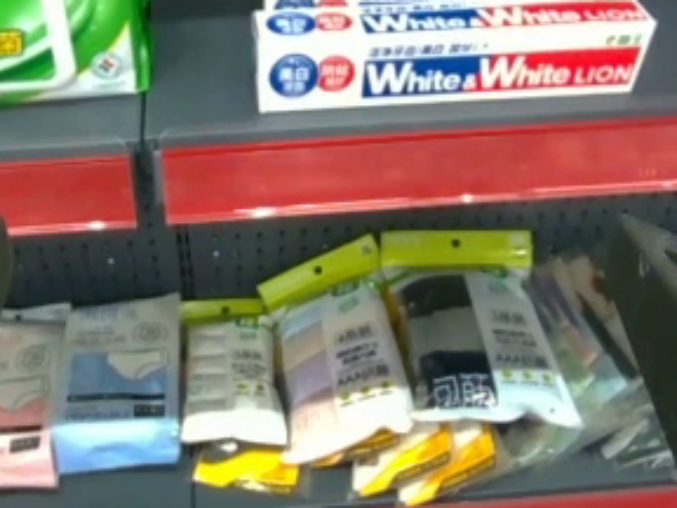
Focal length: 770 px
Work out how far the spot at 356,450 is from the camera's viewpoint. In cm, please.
It's roughly 67.6 cm from the lens.
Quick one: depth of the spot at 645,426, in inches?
Roughly 28.3 in from the viewpoint.
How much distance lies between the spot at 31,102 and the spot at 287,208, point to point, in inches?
Estimated: 6.0 in.
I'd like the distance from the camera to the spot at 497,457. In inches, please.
Roughly 26.2 in.
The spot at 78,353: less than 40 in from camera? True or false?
True
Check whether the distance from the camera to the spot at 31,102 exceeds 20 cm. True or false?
True
